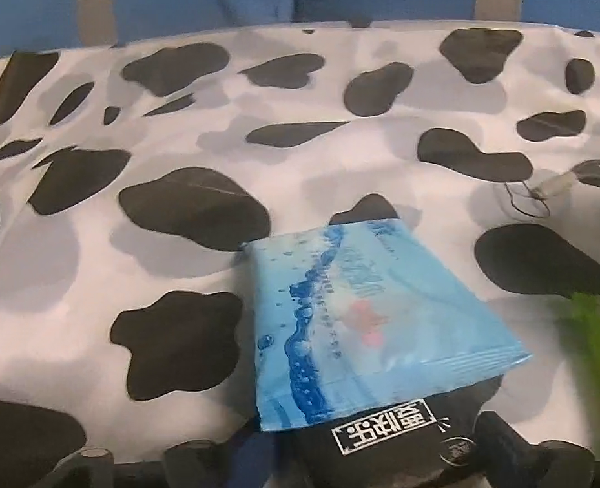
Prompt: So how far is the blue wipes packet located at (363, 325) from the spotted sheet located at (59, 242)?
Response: ~175 millimetres

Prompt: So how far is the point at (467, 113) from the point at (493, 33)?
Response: ~124 millimetres

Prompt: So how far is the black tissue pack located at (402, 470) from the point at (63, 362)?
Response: ~148 millimetres

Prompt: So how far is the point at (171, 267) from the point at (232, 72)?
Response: ~225 millimetres

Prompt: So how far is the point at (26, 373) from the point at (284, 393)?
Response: ~128 millimetres

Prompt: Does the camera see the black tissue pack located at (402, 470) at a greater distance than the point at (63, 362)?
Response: No

